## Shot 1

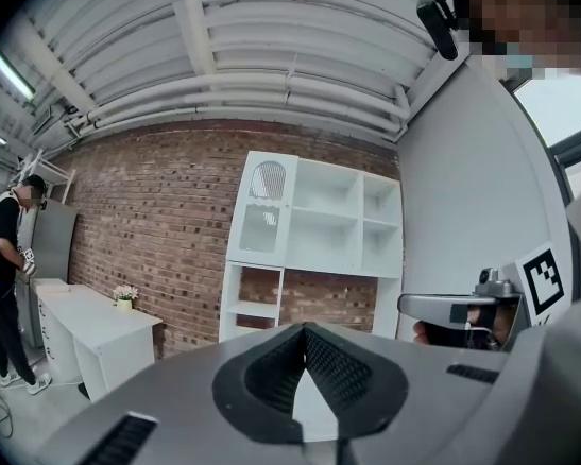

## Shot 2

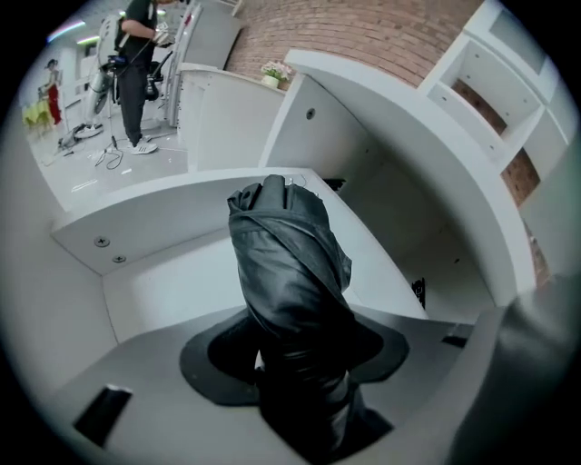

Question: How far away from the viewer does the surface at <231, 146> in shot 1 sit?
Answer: 123.8 cm

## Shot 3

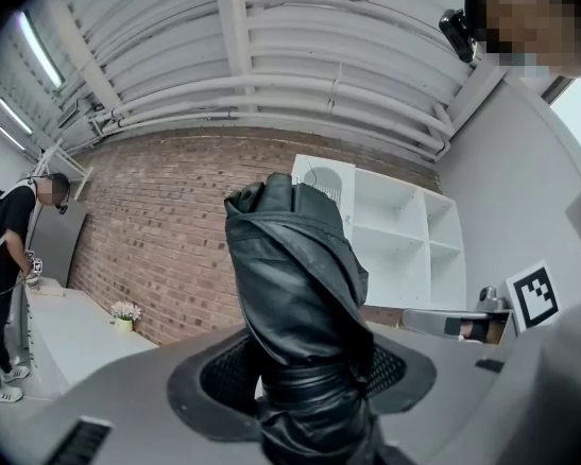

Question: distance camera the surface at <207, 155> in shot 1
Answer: 121.0 cm

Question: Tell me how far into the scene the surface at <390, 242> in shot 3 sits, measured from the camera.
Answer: 70.8 cm

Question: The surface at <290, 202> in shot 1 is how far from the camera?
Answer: 82.6 cm

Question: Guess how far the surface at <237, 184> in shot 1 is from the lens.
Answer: 117.2 cm

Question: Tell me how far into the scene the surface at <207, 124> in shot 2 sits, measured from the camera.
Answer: 46.7 cm

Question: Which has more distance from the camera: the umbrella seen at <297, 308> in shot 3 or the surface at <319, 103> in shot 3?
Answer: The surface at <319, 103> in shot 3

